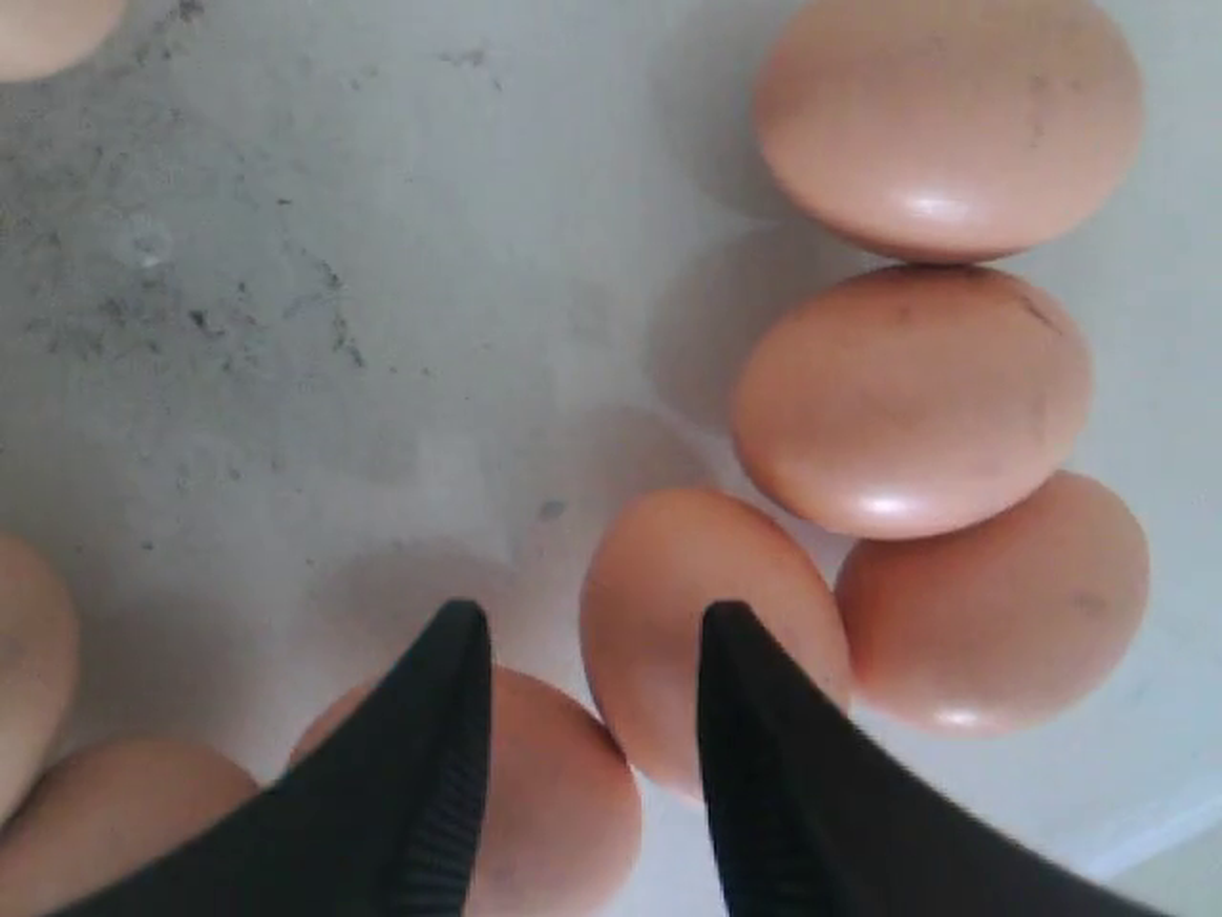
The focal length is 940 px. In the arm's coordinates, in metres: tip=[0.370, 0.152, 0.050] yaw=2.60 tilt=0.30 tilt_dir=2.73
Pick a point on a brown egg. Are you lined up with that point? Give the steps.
Brown egg: at (948, 128)
Where the gripper would land: (521, 522)
Offset right in the image ≈ 0.044 m
Offset up in the image ≈ 0.066 m
Image right, in the arm's axes = (cos(yaw), sin(yaw)) = (cos(2.60), sin(2.60)) = (-0.857, 0.516)
Image up, in the arm's axes = (-sin(yaw), cos(yaw)) = (-0.516, -0.857)
Move = offset right * image right + offset up * image up = 0.044 * (-0.857, 0.516) + 0.066 * (-0.516, -0.857) = (-0.072, -0.034) m
New position = tip + move = (0.370, 0.152) + (-0.072, -0.034) = (0.298, 0.118) m
Length of the move = sqrt((-0.072)^2 + (-0.034)^2) = 0.080 m
Lined up (within 0.02 m)? 0.080 >= 0.02, so no
